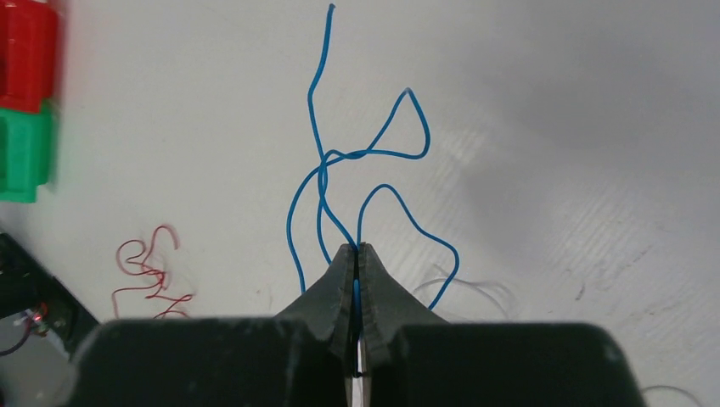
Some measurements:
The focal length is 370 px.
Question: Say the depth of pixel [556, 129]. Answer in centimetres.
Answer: 22.6

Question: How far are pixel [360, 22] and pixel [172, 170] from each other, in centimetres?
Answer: 24.5

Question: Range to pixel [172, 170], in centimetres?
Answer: 37.8

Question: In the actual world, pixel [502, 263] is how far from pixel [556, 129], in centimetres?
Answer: 9.6

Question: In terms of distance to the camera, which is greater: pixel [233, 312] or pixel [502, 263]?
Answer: pixel [233, 312]

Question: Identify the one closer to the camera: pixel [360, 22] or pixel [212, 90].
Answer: pixel [360, 22]

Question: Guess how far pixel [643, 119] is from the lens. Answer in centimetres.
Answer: 20.7

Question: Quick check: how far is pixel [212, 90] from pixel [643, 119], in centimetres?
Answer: 32.8

